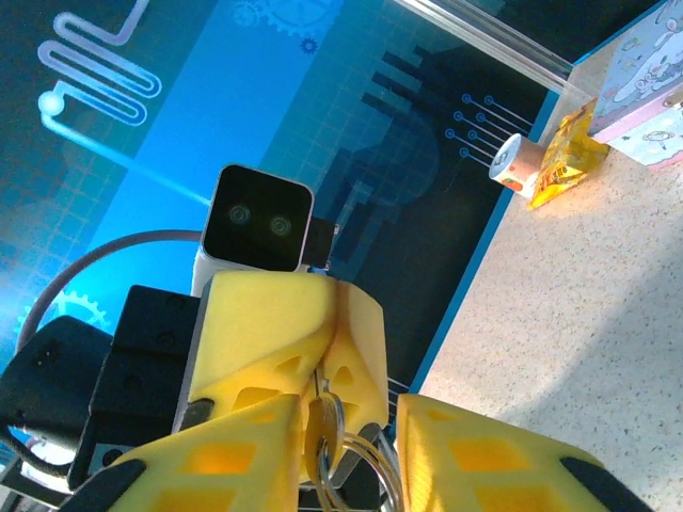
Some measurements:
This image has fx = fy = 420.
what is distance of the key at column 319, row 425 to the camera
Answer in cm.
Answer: 9.6 cm
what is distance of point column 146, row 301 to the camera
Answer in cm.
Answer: 15.0 cm
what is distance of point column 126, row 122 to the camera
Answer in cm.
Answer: 70.3 cm
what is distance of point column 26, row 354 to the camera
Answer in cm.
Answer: 18.7 cm
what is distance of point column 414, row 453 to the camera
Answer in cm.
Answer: 7.3 cm
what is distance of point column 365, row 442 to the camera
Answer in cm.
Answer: 10.8 cm
